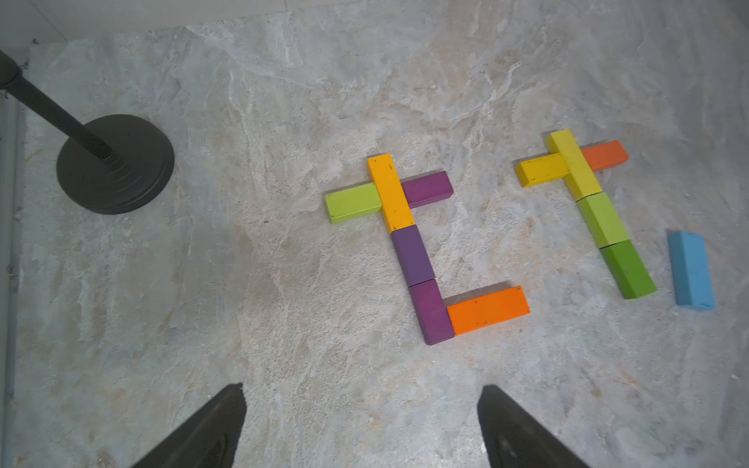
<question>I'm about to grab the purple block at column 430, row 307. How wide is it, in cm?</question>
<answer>Around 3.1 cm, I'd say.</answer>
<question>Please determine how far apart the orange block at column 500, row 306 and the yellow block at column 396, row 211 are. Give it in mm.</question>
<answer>About 144 mm apart.</answer>
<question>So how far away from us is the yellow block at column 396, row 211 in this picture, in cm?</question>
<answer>Roughly 29.2 cm from the viewpoint.</answer>
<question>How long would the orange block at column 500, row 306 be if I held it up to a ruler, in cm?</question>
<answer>Looks like 8.5 cm.</answer>
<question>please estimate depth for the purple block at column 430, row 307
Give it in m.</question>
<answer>Roughly 0.267 m.</answer>
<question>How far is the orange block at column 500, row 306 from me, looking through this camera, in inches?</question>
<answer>Maybe 10.8 in.</answer>
